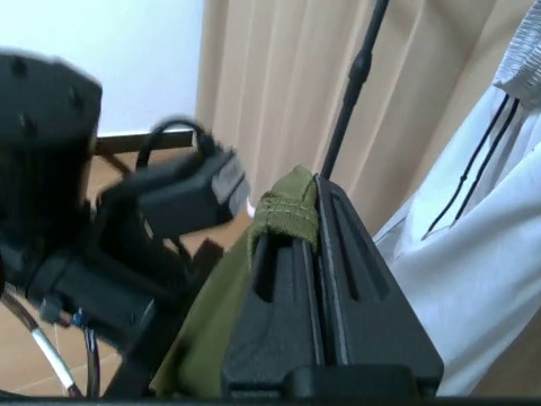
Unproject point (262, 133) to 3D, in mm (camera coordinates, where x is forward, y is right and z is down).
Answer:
(1224, -26, -230)

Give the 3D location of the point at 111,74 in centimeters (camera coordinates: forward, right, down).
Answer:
(168.4, -72.9, -58.5)

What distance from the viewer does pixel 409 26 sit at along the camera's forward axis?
75.0cm

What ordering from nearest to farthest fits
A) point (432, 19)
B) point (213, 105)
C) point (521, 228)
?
point (521, 228)
point (432, 19)
point (213, 105)

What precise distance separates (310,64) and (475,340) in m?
0.788

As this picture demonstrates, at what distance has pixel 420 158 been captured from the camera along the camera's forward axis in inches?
33.12

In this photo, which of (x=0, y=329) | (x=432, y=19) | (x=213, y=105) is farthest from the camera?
(x=213, y=105)

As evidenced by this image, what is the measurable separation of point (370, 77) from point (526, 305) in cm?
63.5

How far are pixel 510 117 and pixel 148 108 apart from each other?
176.5 cm

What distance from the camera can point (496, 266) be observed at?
32.5cm

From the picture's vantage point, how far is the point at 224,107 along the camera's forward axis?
4.507 feet

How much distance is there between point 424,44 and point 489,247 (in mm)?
550

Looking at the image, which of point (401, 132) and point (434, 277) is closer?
point (434, 277)

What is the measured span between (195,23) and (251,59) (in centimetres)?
72.0

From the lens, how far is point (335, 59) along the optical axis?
89.3 cm

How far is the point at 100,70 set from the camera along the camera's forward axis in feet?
5.409

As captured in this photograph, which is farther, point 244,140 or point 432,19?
point 244,140

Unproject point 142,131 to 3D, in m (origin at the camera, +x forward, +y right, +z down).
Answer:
(1.929, -0.668, -0.373)

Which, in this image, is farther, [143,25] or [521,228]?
[143,25]

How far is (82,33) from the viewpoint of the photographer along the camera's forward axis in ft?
5.015

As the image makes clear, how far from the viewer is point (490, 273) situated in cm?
33.0

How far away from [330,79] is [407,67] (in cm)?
20.9

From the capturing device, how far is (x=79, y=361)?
957 mm
